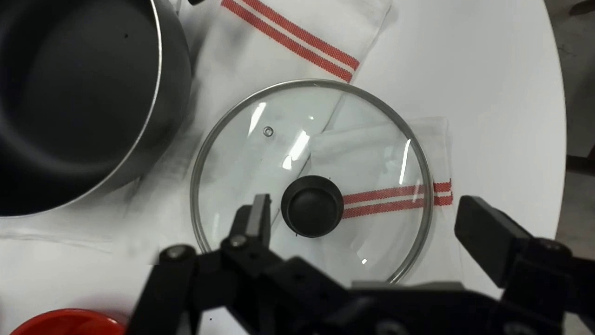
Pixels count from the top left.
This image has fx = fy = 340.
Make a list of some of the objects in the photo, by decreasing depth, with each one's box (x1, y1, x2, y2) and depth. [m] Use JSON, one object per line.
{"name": "glass pot lid", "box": [191, 80, 434, 285], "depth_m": 0.363}
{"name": "white red-striped towel", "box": [271, 118, 461, 285], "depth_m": 0.363}
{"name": "black cooking pot", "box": [0, 0, 191, 216], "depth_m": 0.356}
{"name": "white red-striped towel", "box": [0, 0, 391, 256], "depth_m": 0.353}

